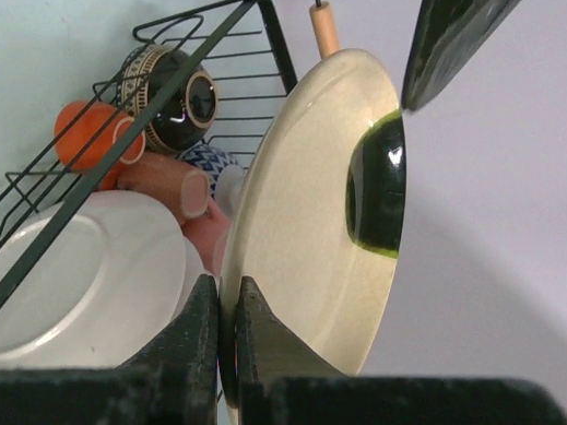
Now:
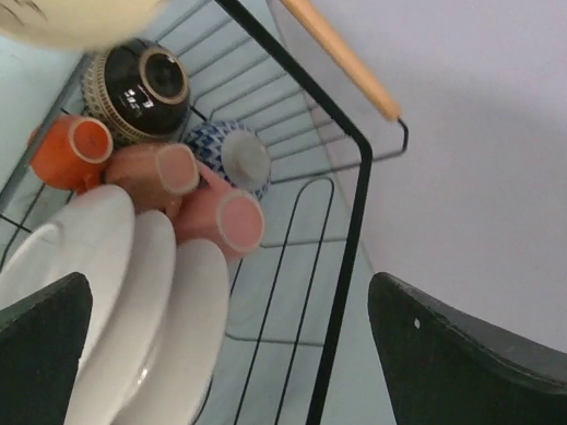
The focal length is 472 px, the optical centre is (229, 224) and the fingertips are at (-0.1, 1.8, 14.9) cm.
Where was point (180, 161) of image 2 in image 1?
[199, 189]
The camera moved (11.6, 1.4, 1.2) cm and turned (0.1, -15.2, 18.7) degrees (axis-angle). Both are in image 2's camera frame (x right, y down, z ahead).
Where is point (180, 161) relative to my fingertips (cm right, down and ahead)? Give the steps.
Match in image 1: (199, 189)
Lens distortion: small
Without the rotation = (199, 189) rotated by (-0.1, 15.2, -18.7) degrees = (313, 180)
Parallax in x = 313 − 180 = 133 px
Pixels from centre = 313 − 229 = 84 px
Depth = (focal length × move right − pixels from centre × move ahead) ÷ parallax = (472 × 11.6 − 84 × 1.2) ÷ 133 = (5475.2 − 100.8) ÷ 133 = 5374.4 ÷ 133 = 40.4 cm
Right of the camera = (x − centre x) × depth ÷ focal length = (180 − 229) × 40.4 ÷ 472 = -4.2 cm
Down from the camera = (y − centre y) × depth ÷ focal length = (161 − 224) × 40.4 ÷ 472 = -5.4 cm
Offset = (right, down, depth) − fingertips = (-4.2, -5.4, 40.4) − (-0.1, 1.8, 14.9) = (-4.1, -7.2, 25.5) cm
Between the fingers? no
